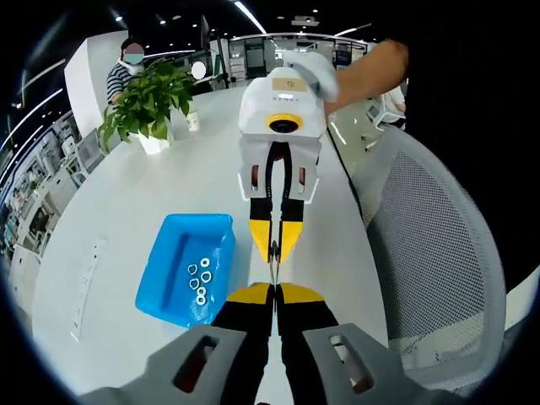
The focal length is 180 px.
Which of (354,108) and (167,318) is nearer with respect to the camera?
(167,318)

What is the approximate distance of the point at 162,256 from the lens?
0.233 meters

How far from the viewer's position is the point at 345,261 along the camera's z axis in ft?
0.804

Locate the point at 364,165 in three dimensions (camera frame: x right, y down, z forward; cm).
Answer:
(19.5, -8.0, 34.2)

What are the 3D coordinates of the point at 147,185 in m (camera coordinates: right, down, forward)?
(-0.364, -0.052, 0.419)

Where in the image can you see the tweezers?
(273,266)

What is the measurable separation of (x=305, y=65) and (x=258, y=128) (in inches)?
2.70

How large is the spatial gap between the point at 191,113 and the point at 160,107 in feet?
0.586

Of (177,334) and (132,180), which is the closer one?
(177,334)

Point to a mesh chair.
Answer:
(439, 253)

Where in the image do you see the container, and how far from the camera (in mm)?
(169,253), 250 mm

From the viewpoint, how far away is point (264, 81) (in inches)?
4.41

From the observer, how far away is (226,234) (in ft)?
0.772

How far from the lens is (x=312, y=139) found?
169 mm

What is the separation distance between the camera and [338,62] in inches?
154.22

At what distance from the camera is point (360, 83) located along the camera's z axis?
208mm

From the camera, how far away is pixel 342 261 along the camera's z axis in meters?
0.245

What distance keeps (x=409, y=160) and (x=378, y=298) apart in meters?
0.225

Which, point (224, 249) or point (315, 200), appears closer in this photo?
point (224, 249)

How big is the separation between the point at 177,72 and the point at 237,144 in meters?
0.341
